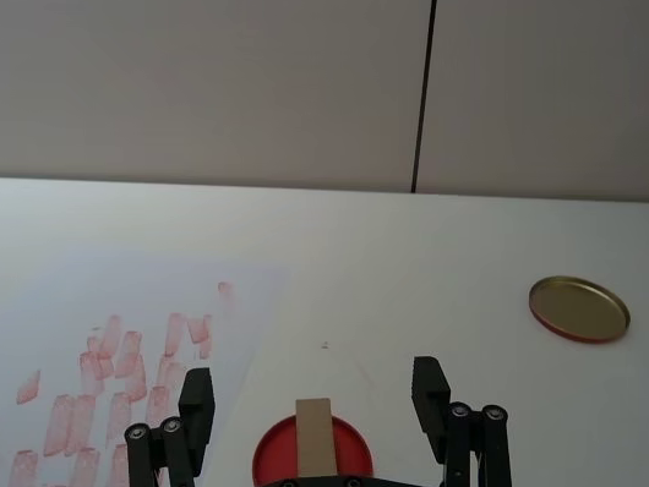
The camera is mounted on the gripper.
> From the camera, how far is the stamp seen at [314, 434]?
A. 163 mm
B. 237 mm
B.
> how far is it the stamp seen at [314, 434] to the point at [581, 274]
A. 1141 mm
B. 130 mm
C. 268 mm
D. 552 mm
C.
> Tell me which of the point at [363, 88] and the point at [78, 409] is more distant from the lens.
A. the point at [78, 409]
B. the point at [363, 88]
B.
